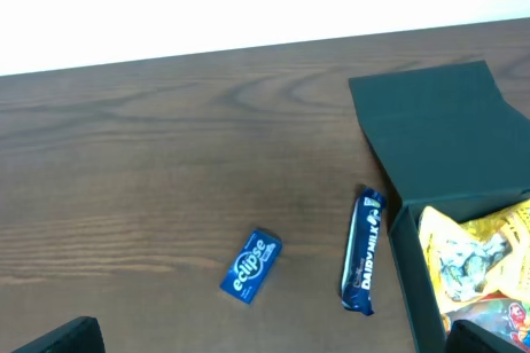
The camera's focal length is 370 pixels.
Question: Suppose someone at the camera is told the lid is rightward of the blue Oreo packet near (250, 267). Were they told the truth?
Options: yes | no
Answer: yes

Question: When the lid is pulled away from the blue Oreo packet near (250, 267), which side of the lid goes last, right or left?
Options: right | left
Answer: left

